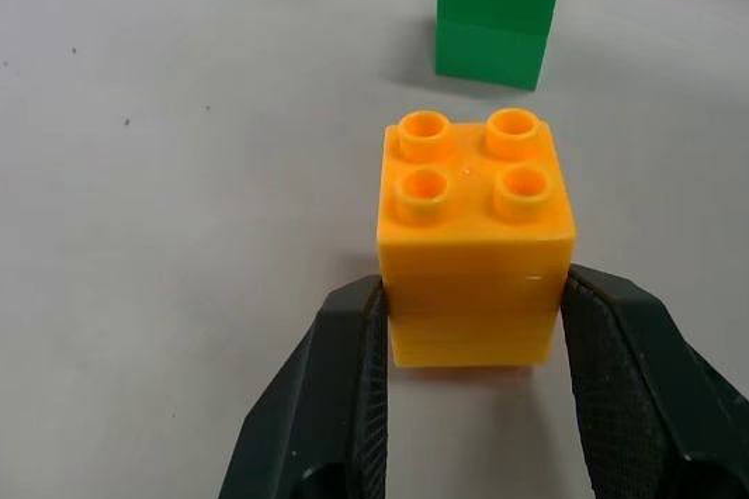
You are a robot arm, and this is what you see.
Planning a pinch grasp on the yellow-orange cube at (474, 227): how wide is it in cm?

3.0

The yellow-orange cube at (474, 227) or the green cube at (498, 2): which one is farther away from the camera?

green cube

